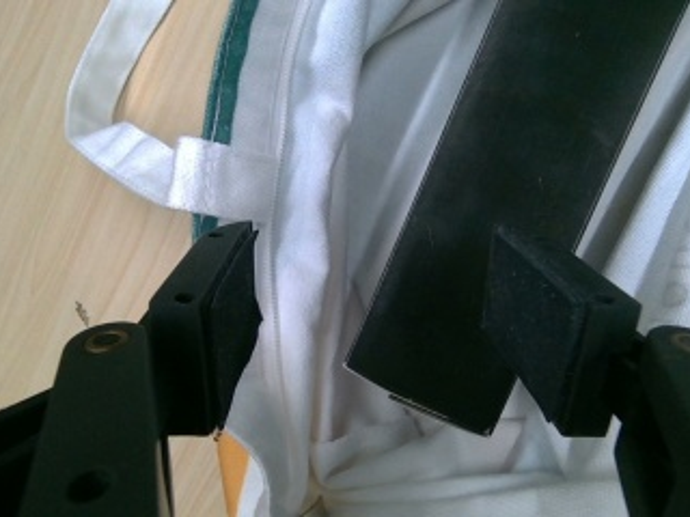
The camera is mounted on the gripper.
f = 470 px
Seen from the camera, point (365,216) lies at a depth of 20.8 cm.
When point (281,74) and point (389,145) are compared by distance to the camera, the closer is point (281,74).
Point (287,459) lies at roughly 15.2 cm from the camera.
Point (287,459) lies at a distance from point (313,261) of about 6.7 cm.
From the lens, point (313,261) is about 17.0 cm away.
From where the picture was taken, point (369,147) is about 20.9 cm away.
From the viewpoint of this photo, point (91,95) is 23.9 cm away.
